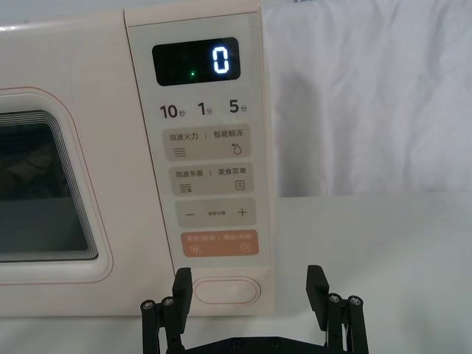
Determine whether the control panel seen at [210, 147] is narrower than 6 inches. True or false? true
